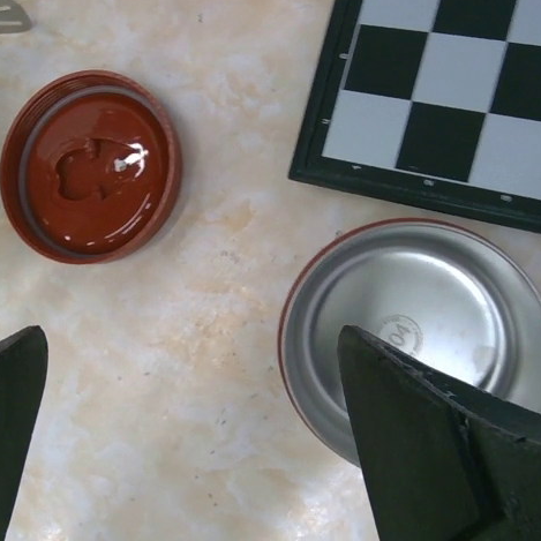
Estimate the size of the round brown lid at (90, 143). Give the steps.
Physical size: about 11.7 cm
Edges: (90, 70), (90, 262)
Size in pixels = 262 - 70 = 192 px
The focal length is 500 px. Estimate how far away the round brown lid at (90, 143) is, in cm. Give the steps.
Depth = focal length * physical size / size in pixels = 500 * 11.7 / 192 = 30.5 cm
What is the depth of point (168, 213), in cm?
29.4
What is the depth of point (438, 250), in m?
0.238
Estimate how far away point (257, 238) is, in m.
0.286
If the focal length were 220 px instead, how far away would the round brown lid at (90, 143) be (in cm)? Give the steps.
Depth = focal length * physical size / size in pixels = 220 * 11.7 / 192 = 13.4 cm
